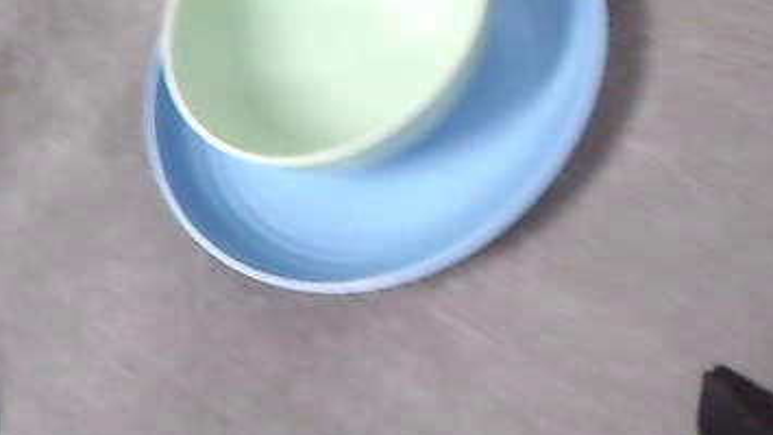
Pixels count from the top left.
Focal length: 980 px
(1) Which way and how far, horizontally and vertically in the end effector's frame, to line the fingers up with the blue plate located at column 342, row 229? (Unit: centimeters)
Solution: Move the gripper 0.3 cm to the left and 9.5 cm down.
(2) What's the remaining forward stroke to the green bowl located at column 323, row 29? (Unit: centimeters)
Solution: 31.8 cm or so.
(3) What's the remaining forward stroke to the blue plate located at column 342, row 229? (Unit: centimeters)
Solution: 25.5 cm or so.
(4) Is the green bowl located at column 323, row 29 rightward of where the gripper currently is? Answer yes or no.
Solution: No.
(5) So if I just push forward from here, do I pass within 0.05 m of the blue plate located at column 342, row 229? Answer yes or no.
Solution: No.
